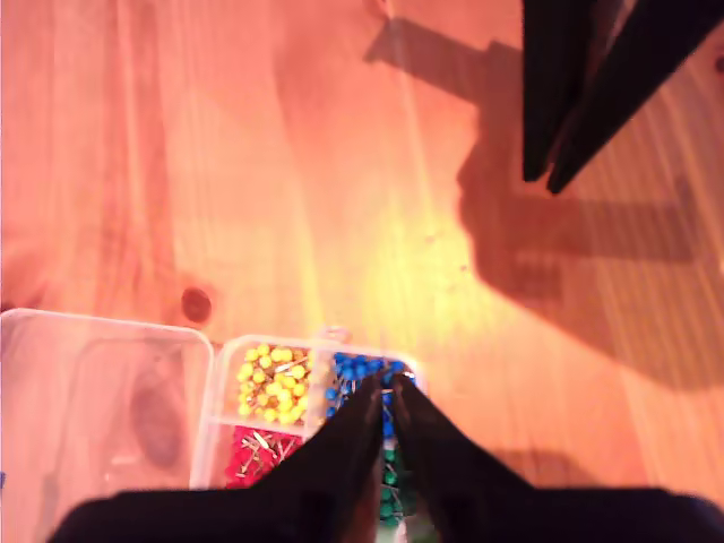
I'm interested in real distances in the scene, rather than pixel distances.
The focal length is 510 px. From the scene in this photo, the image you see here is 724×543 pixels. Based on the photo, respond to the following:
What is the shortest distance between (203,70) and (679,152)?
6.76 inches

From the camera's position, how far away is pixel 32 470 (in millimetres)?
186

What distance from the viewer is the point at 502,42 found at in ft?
0.58

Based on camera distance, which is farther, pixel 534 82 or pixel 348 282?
pixel 348 282

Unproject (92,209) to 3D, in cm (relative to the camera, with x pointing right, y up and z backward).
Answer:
(-10.8, 2.6, -20.1)

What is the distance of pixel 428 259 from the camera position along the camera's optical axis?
169 mm

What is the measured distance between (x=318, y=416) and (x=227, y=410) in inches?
1.18

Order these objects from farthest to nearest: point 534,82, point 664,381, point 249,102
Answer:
point 249,102 → point 664,381 → point 534,82

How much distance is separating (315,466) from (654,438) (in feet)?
0.36

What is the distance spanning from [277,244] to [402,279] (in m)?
0.05

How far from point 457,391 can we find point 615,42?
11.0 cm

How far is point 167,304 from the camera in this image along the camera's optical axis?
186 millimetres

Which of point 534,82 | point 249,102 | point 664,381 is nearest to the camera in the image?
point 534,82

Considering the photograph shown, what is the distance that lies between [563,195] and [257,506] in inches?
5.52

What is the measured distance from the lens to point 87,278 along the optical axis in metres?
0.20

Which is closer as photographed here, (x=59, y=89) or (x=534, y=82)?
(x=534, y=82)

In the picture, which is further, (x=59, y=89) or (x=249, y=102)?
(x=59, y=89)

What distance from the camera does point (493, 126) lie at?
173 millimetres

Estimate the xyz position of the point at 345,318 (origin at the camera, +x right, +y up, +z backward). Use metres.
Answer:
(-0.008, -0.014, -0.172)

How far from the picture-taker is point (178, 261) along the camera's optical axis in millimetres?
189

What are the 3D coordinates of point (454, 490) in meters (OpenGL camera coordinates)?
(0.012, -0.031, -0.074)

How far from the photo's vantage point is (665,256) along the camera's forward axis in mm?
154

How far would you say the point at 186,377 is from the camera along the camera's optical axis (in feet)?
0.59
